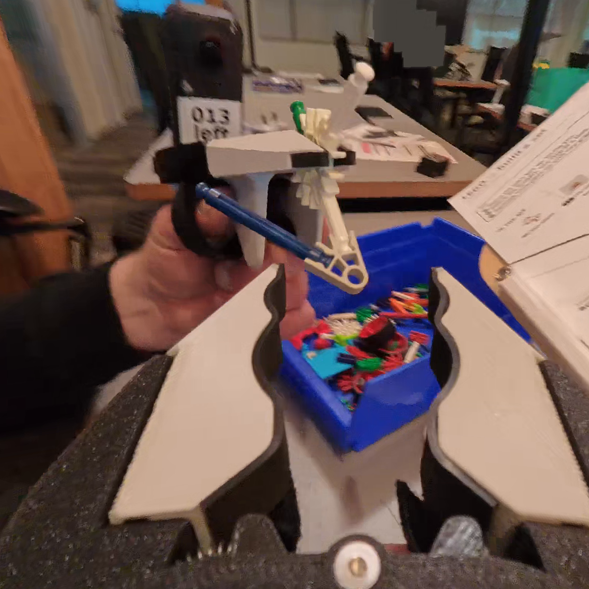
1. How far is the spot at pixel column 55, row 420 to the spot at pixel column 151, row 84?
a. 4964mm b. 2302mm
b. 2302mm
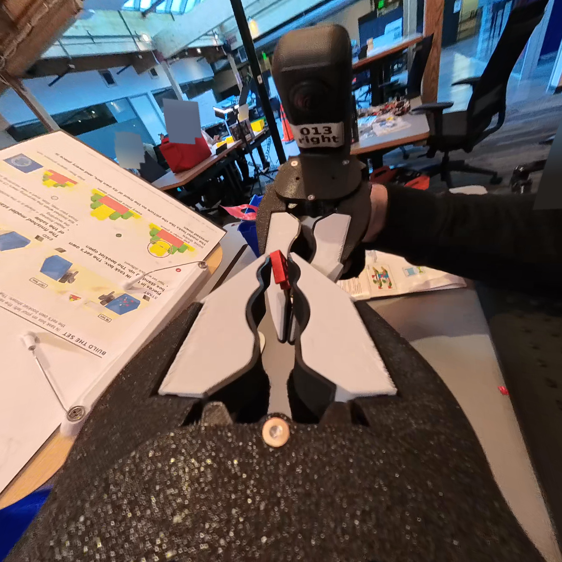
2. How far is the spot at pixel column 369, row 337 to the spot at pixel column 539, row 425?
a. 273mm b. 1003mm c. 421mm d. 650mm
a. 273mm
